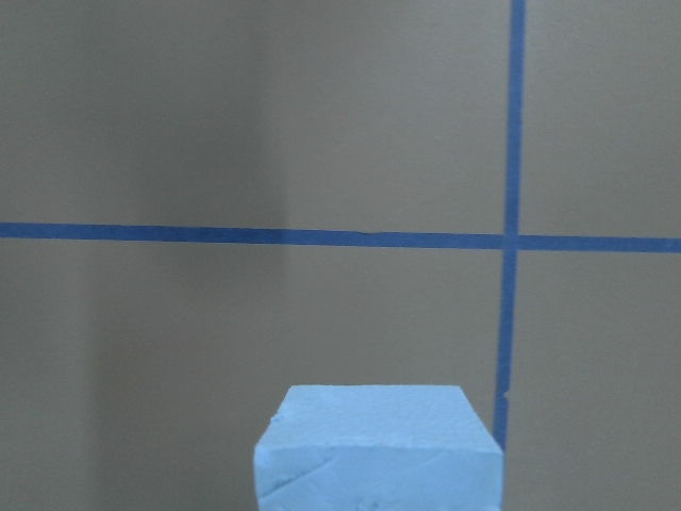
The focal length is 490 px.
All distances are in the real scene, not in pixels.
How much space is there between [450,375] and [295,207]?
15.2 centimetres

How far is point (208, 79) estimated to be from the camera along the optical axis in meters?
0.315

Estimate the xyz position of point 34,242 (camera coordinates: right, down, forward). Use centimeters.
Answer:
(-20.0, -1.0, 32.2)

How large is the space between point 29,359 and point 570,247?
0.364 metres

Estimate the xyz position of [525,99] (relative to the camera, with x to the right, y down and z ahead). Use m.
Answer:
(0.119, -0.102, 0.317)

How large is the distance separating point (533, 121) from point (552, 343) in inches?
5.76

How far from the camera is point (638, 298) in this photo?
329mm

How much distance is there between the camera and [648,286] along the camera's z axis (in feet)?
1.080

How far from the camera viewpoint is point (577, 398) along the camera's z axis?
332 millimetres

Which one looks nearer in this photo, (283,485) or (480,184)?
(283,485)

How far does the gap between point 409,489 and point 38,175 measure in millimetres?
315

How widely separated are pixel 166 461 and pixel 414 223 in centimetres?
22.9

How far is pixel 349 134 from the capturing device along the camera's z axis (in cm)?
31.8

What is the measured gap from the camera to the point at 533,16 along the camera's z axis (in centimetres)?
31.4

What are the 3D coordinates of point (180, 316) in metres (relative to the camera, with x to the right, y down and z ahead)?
(-0.105, 0.039, 0.324)

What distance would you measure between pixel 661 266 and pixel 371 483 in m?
0.303

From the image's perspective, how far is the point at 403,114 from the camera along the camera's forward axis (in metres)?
0.318

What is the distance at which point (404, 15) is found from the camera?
1.031 ft

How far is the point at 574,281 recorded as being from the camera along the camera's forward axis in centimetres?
32.8

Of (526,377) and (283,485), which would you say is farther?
(526,377)
